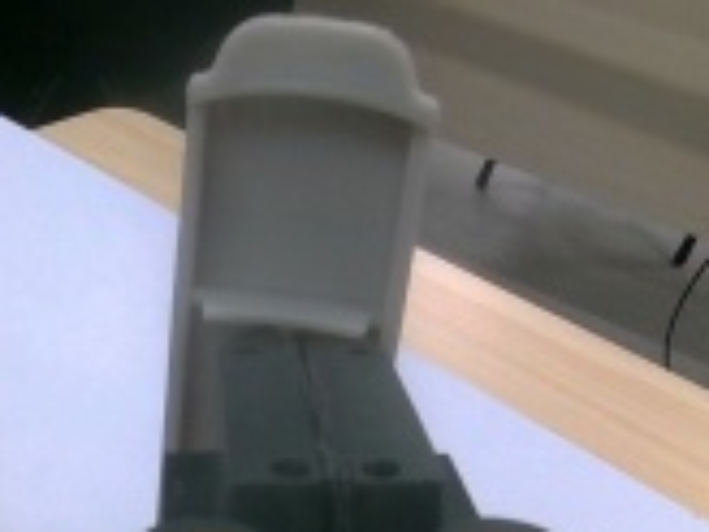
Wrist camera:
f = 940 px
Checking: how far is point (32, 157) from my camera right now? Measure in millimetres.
455
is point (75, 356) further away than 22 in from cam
no
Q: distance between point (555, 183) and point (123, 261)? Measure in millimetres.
1233
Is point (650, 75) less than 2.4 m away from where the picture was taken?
yes
